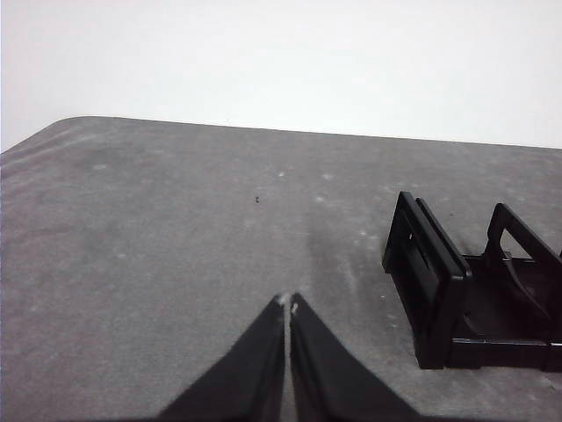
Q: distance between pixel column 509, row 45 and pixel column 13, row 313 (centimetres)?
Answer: 75.3
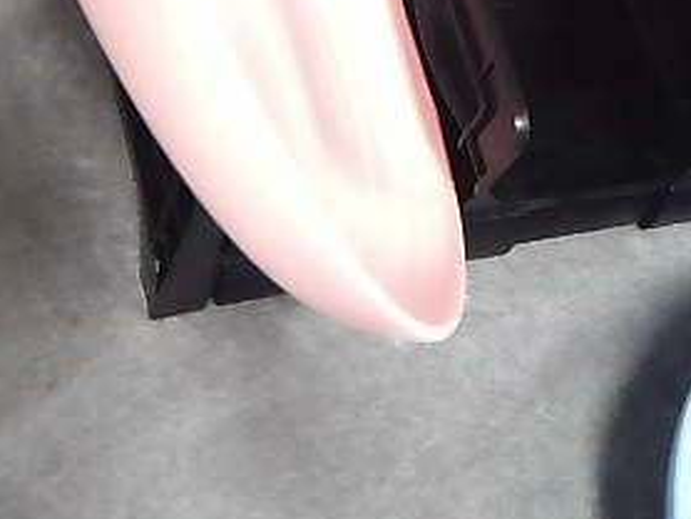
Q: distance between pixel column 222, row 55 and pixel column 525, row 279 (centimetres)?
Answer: 19.9
